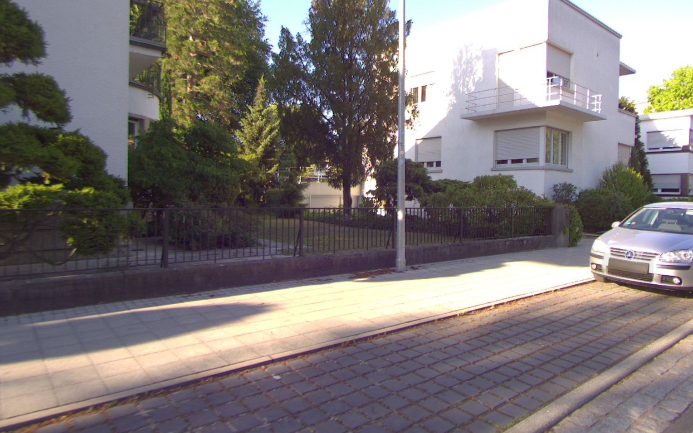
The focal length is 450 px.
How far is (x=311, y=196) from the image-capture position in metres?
22.6

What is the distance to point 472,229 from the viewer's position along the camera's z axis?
12.6m

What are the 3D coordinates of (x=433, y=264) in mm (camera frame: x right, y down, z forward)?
(1690, 900, 8773)

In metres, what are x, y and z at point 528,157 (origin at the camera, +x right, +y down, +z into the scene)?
(7.64, -2.40, 18.68)

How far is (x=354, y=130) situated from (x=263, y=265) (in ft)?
31.8

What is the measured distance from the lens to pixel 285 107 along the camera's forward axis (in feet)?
50.2

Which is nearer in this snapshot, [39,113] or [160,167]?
[39,113]

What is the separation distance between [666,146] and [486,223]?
1119 inches

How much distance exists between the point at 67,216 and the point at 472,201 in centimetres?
993

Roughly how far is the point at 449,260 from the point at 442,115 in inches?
555

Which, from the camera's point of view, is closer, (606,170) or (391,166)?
(391,166)

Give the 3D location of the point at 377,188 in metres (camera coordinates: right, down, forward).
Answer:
(1.02, -0.89, 14.64)

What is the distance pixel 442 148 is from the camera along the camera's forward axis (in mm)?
21944

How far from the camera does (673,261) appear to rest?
22.0 ft

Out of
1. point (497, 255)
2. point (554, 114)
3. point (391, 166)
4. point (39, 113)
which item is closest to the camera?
point (39, 113)

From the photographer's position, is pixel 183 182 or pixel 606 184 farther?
pixel 606 184

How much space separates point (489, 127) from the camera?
1991 cm

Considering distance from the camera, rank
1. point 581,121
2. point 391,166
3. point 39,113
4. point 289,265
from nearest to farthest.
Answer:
point 39,113
point 289,265
point 391,166
point 581,121

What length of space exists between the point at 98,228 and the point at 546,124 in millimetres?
17187

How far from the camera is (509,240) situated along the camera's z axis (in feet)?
35.9

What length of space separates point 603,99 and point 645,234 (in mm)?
16711

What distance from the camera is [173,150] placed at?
10.0m

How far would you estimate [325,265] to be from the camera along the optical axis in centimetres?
743
